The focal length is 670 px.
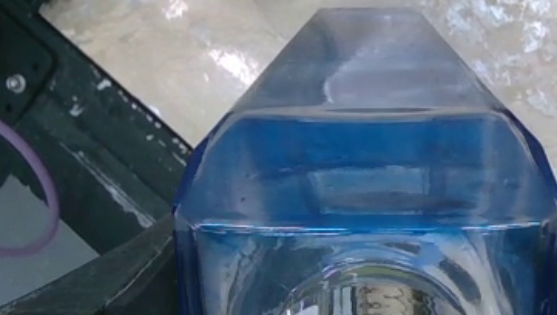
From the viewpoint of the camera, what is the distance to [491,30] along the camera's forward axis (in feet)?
1.387

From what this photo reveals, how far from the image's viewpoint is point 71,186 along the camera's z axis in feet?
1.764

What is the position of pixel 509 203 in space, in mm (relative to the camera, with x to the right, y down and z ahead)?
(37, 7, 104)

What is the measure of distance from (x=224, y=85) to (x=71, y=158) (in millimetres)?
134

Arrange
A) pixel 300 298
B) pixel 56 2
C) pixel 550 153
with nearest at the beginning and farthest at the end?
pixel 300 298 < pixel 550 153 < pixel 56 2

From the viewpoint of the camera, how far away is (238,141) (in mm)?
117

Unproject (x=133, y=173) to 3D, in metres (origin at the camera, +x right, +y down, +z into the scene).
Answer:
(-0.105, 0.011, 0.522)

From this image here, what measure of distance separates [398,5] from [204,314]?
37.1 centimetres

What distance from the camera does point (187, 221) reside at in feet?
0.358

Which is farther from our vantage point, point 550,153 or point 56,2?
point 56,2

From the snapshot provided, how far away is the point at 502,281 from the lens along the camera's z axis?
0.100 m

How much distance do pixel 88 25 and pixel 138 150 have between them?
0.101 m

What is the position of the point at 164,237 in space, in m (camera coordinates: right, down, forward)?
(-0.018, 0.013, 0.114)

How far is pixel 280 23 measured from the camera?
47.2cm

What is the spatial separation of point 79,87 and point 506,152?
1.514ft

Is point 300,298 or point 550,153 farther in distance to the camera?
point 550,153

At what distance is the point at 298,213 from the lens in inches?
4.16

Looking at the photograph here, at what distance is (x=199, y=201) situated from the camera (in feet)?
0.363

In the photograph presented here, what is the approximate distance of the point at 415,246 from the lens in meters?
0.099

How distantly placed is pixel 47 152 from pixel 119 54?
3.75 inches

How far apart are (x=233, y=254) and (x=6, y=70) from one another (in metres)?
0.484

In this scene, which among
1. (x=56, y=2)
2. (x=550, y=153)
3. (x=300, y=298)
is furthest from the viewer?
(x=56, y=2)
